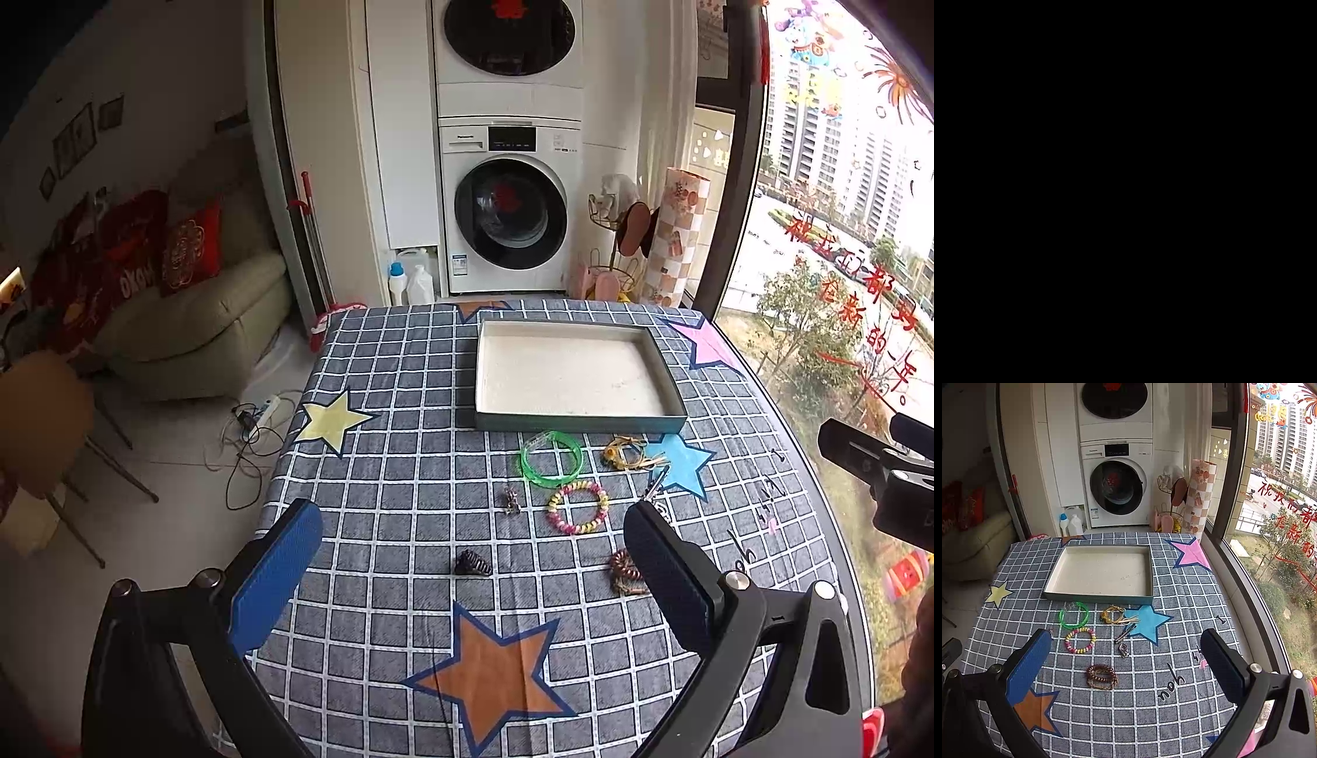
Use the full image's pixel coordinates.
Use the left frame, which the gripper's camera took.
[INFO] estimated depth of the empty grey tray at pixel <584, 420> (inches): 17.2
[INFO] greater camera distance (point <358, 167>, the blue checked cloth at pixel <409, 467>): point <358, 167>
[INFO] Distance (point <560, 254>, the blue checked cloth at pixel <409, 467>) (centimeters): 146.8
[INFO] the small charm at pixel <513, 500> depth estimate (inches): 15.4
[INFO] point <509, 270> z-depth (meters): 1.632
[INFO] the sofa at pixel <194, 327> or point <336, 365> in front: point <336, 365>
